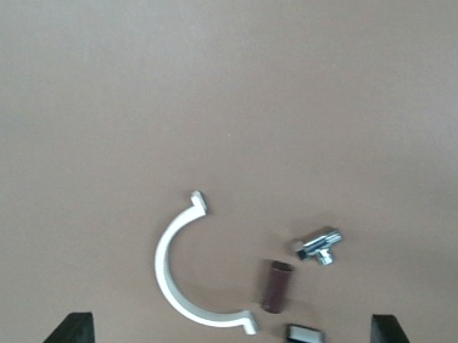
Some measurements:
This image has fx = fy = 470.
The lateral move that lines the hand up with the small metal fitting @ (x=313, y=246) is 8 centimeters to the right.
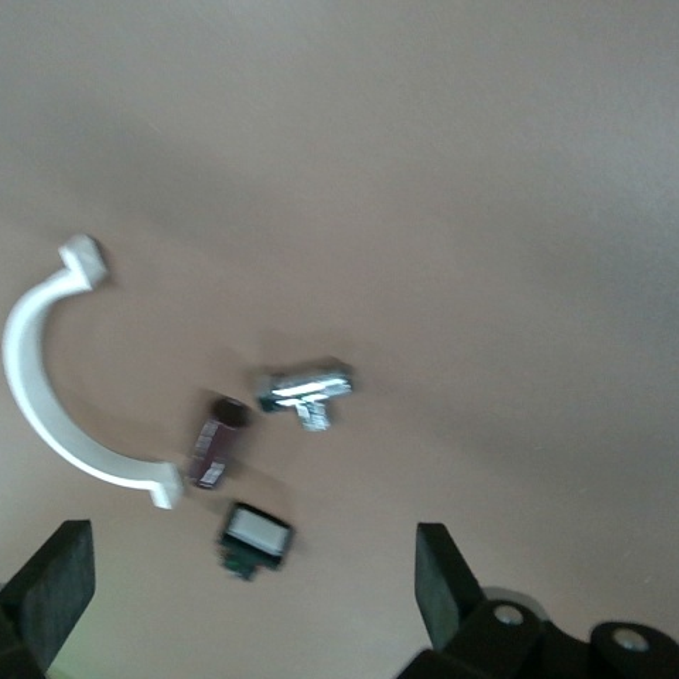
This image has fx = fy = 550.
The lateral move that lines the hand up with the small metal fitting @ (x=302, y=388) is 2 centimeters to the right.
